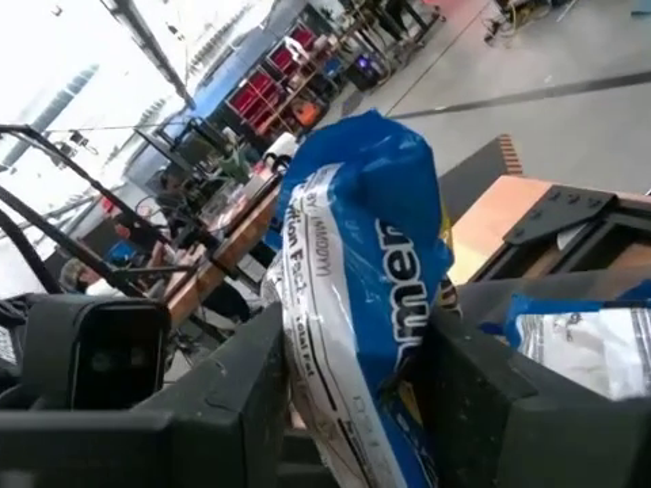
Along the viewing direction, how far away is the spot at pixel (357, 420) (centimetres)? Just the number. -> 8.3
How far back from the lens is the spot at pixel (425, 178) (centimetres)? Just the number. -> 8.9
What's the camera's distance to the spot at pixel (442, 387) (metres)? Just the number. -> 0.083
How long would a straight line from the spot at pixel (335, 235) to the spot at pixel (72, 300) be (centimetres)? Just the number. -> 15.2
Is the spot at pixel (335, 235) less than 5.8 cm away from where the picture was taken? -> no
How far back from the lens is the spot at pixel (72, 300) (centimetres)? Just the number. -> 18.5
